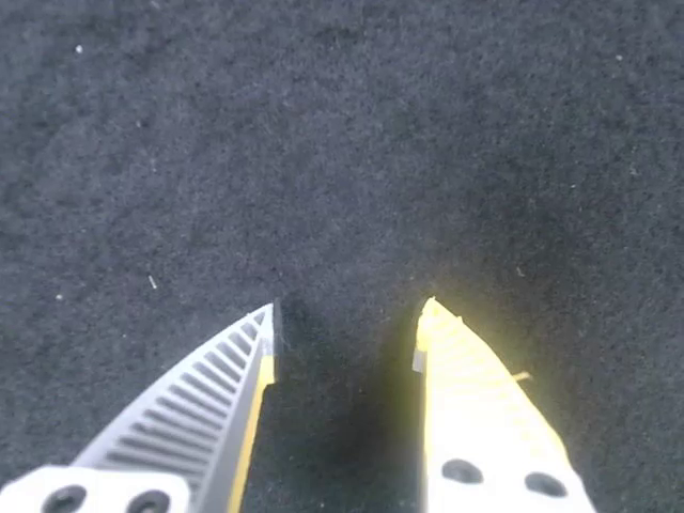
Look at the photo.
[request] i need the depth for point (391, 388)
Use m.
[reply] 0.129 metres
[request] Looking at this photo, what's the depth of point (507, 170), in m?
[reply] 0.123 metres
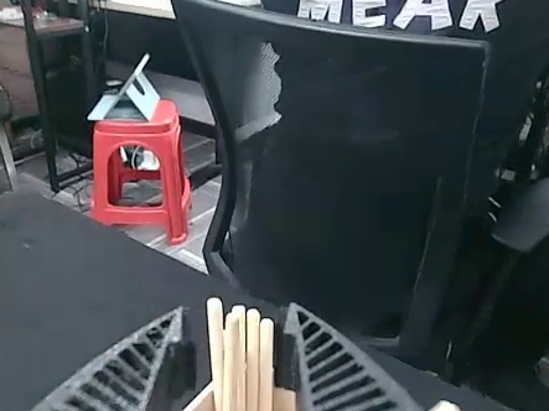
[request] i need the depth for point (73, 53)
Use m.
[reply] 1.922 metres
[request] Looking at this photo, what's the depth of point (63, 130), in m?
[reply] 2.072 metres
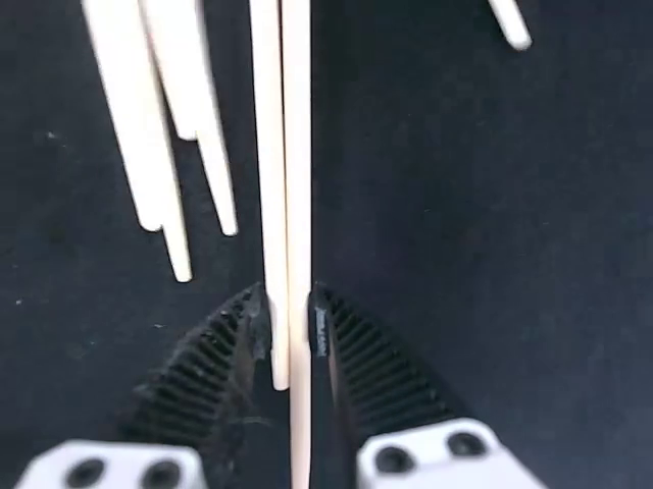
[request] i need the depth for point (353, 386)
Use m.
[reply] 0.096 metres
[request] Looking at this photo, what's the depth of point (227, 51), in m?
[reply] 0.125 metres
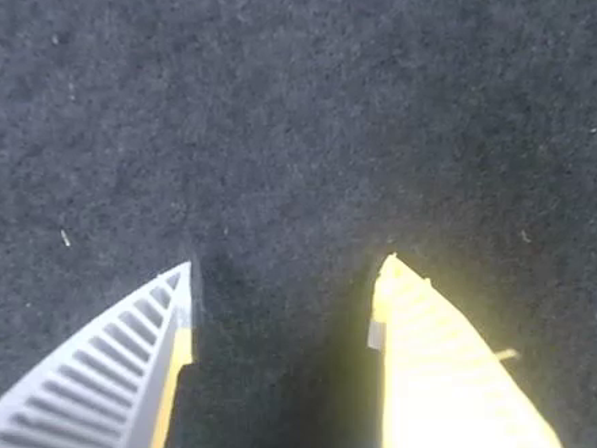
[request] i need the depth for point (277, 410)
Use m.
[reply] 0.131 metres
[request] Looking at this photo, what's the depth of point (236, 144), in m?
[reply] 0.116 metres
